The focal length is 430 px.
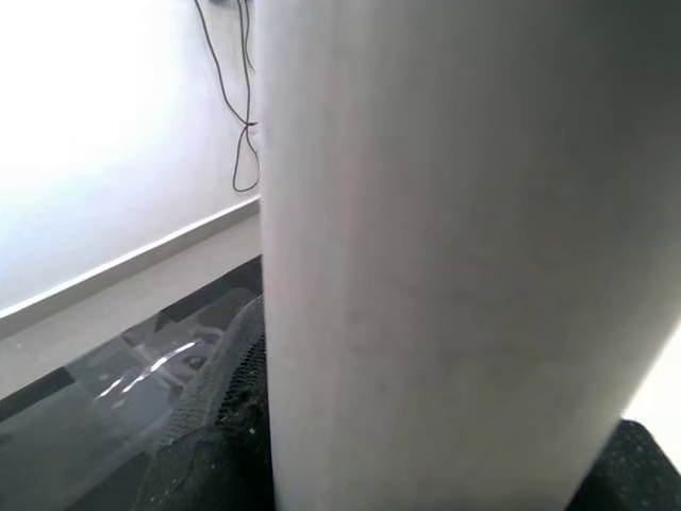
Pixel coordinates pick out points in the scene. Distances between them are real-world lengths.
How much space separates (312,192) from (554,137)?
25mm

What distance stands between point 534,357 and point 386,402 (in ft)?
0.063

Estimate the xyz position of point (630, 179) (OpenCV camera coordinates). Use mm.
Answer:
(29, -8, 43)

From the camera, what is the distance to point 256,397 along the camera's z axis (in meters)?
0.066

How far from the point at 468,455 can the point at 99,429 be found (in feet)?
3.153

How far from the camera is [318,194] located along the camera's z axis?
4.7 cm

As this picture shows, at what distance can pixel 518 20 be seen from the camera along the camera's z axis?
0.037 metres

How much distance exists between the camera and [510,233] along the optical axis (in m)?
0.044

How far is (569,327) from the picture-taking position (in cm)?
5.0

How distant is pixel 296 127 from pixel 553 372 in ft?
0.138

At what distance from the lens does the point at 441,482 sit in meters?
0.061

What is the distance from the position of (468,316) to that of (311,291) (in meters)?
0.019

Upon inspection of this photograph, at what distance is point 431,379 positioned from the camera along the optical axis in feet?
0.174

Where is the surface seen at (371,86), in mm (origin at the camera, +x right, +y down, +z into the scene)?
(3, -16, 41)

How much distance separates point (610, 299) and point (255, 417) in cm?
5.0

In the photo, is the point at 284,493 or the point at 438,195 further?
the point at 284,493

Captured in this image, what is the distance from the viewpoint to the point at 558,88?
0.128 feet

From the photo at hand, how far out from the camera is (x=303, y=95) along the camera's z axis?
44mm

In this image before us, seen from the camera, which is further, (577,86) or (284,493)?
(284,493)

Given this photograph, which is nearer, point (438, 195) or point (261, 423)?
point (438, 195)

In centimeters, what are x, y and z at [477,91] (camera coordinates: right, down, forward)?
(1.2, -1.5, 3.9)
